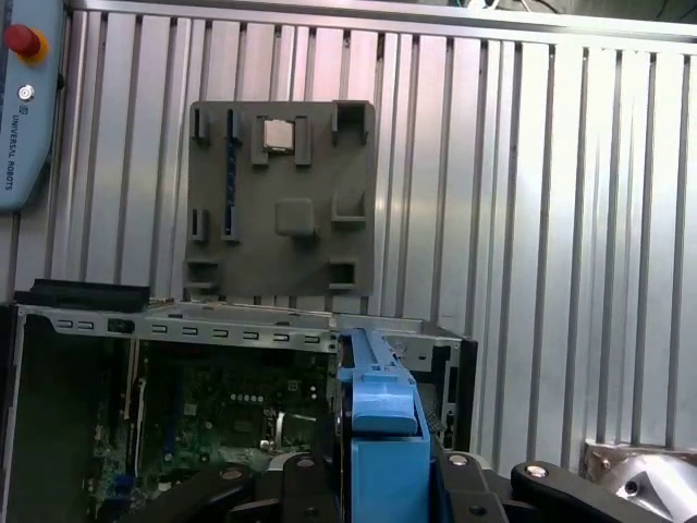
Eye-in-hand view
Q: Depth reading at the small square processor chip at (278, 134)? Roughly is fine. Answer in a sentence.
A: The camera is 472 millimetres from the small square processor chip at (278, 134).
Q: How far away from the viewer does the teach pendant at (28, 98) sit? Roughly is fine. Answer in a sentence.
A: It's roughly 452 millimetres from the lens.
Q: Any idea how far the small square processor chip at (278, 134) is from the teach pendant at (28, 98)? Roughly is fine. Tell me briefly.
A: About 264 millimetres apart.
